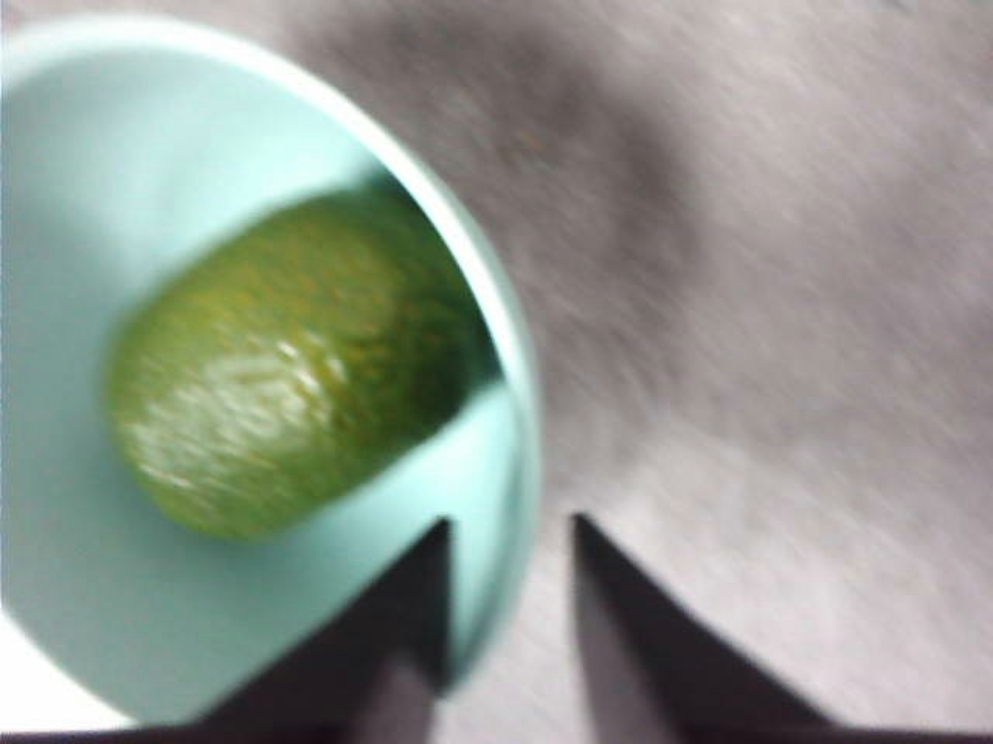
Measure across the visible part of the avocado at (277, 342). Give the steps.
True span ~ 4.2 cm
Endpoints: (215, 248), (368, 478)
Span in the image = sqrt((368 - 215)**2 + (478 - 248)**2) = 276 px
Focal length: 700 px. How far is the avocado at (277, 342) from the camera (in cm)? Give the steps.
Depth = focal length * true span / span in the image = 700 * 4.2 / 276 = 10.7 cm
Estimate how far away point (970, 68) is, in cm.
11.5
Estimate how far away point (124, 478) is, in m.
0.149
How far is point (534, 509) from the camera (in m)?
0.090
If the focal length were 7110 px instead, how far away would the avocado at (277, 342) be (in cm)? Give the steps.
Depth = focal length * true span / span in the image = 7110 * 4.2 / 276 = 108.2 cm
